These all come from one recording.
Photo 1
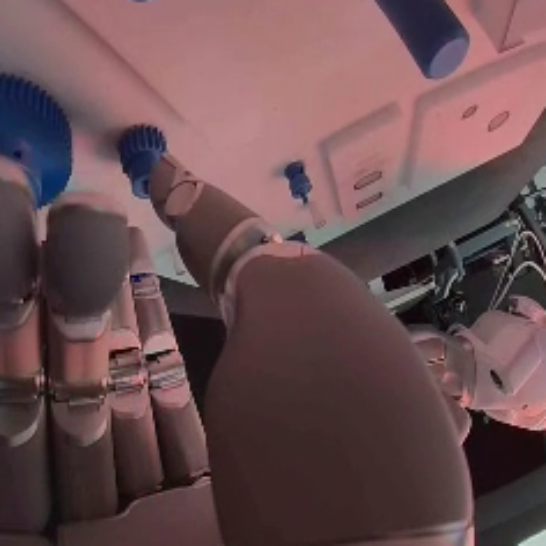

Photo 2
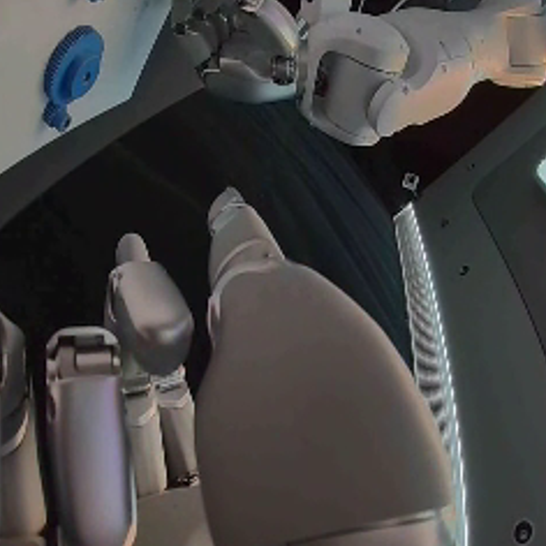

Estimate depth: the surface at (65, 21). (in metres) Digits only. 0.177
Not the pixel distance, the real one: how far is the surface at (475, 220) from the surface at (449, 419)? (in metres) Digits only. 1.276
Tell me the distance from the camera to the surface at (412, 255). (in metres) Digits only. 2.502
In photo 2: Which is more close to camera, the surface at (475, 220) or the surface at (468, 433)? surface at (468, 433)
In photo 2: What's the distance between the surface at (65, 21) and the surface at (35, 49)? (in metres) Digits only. 0.030
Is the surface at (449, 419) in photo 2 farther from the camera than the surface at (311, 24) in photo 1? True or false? True
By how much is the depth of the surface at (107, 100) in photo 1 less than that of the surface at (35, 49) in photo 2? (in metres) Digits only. 0.060
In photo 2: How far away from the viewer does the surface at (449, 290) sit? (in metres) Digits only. 1.997
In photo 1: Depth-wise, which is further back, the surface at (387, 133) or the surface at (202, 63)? surface at (387, 133)
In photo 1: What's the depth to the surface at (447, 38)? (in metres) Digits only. 0.071
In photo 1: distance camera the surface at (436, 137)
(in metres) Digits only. 0.218
